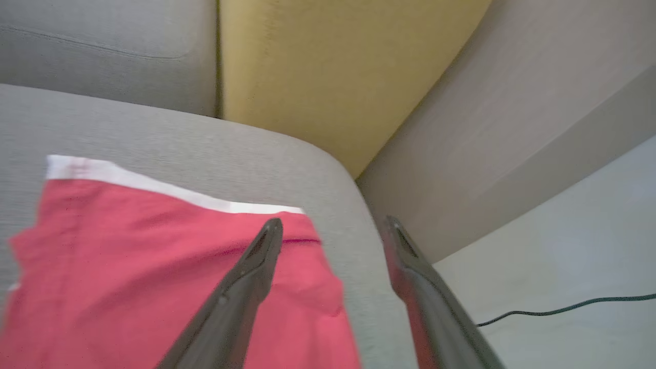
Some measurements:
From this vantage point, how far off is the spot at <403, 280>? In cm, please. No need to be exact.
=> 8 cm.
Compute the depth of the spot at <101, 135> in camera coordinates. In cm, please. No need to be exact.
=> 20 cm.
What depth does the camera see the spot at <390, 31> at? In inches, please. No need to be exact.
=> 12 in.
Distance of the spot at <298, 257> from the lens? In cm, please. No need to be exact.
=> 20 cm.
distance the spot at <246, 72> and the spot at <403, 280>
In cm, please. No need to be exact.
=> 39 cm.
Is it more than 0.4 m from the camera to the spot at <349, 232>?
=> No.
